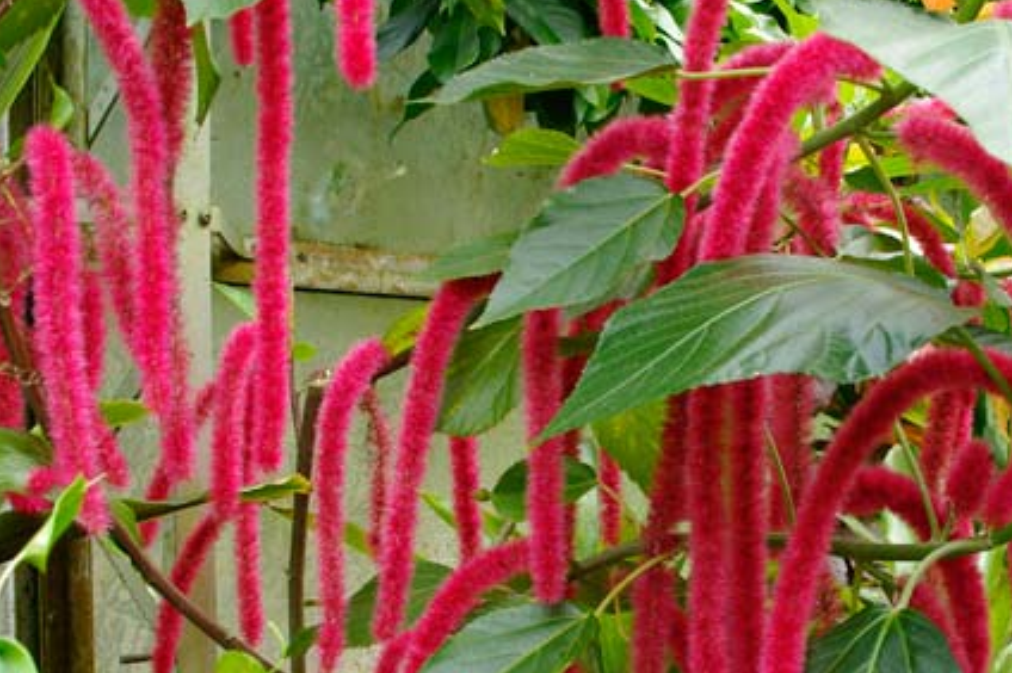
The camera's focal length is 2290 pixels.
Looking at this picture, how long is the green leaf @ x=757, y=332 (centimeters)? 17.5 cm.
I'm wondering how far the drooping red catkin @ x=142, y=177 is from the green leaf @ x=757, y=332. Answer in centimeters. 34.3 cm.
Estimate the camera's range to the green leaf @ x=757, y=332. Answer in centimeters. 108.3 cm.
